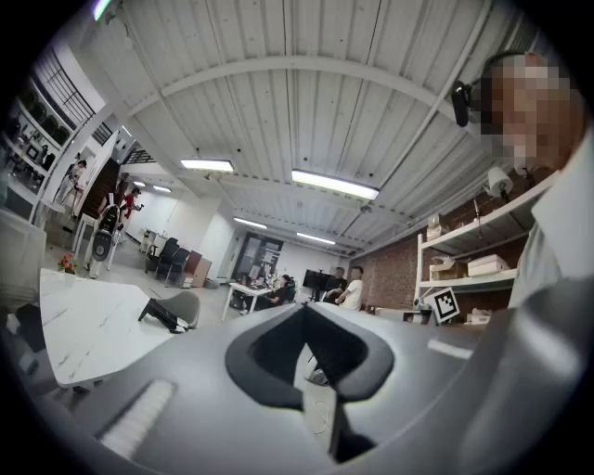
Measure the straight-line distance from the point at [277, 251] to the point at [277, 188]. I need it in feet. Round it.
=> Estimated: 9 feet.
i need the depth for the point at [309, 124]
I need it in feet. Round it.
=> Maybe 5 feet.
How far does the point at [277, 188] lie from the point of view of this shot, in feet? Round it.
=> 9 feet, roughly.
